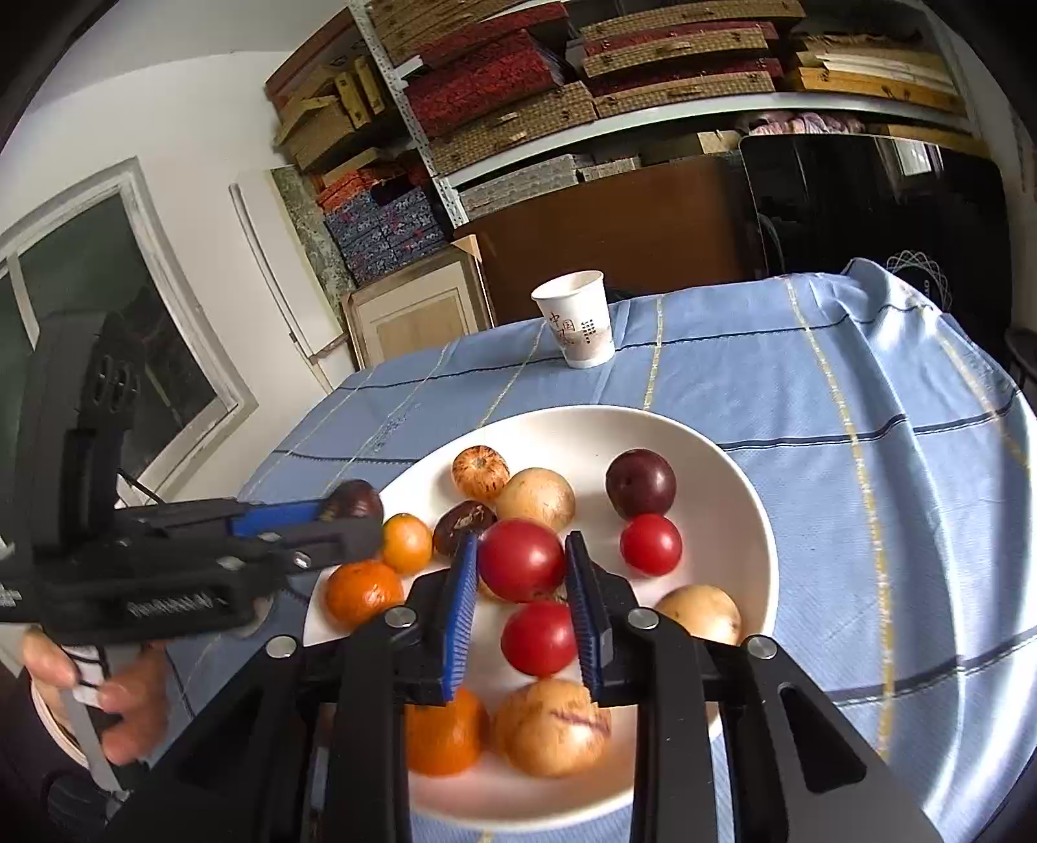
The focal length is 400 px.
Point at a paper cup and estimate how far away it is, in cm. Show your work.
Location: (577, 318)
Edges: (548, 325), (609, 315)
Apparent size = sqrt((609 - 548)^2 + (325 - 315)^2) = 62 px
Actual size: about 6.0 cm
Distance from the camera = focal length * actual size / apparent size = 400 * 6.0 / 62 = 38.7 cm
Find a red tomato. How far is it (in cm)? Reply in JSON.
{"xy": [522, 559], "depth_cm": 11.4}
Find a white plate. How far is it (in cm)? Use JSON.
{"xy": [733, 467], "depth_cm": 18.0}
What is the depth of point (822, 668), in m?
0.114
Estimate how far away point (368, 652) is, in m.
0.067
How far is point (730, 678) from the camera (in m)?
0.063
